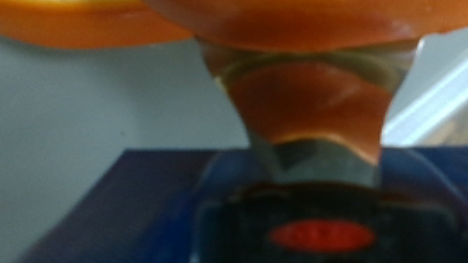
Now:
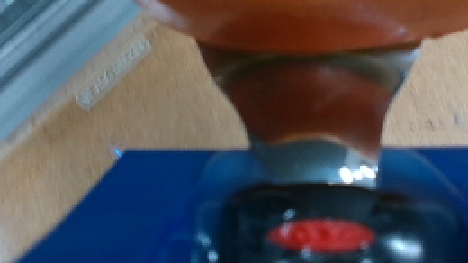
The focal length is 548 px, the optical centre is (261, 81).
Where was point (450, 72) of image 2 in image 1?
out of view
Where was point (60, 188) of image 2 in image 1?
out of view
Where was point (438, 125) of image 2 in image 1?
out of view
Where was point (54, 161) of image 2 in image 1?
out of view
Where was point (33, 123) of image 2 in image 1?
out of view
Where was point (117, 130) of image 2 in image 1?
out of view
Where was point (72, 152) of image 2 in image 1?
out of view
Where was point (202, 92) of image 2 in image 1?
out of view
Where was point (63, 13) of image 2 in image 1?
out of view
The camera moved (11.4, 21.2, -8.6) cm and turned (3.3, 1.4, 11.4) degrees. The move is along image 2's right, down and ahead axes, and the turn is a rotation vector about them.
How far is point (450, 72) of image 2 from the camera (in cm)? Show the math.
Same point in image 1: out of view, so can't triangulate
Depth by eye ≈ 43.3 cm
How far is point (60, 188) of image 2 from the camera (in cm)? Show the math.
Same point in image 1: out of view, so can't triangulate
Depth by eye ≈ 39.4 cm
